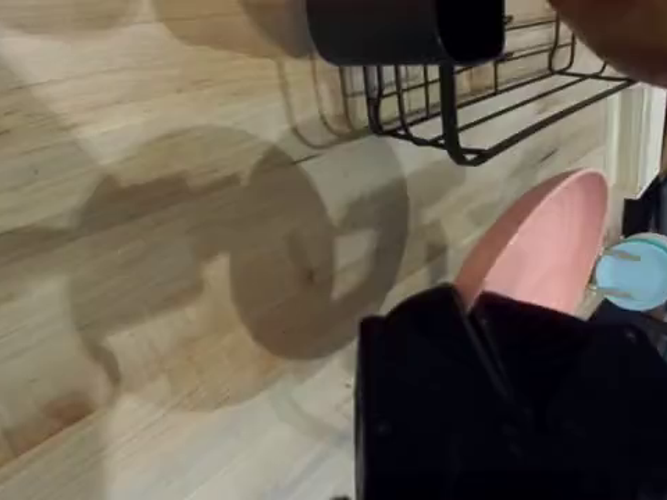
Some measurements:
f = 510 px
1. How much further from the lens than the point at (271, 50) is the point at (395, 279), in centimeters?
13.7cm
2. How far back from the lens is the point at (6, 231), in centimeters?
22.5cm
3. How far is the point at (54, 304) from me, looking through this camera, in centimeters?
24.6cm
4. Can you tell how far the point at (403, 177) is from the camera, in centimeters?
42.3cm
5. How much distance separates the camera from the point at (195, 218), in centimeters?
29.0cm
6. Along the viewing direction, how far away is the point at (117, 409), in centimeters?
27.9cm
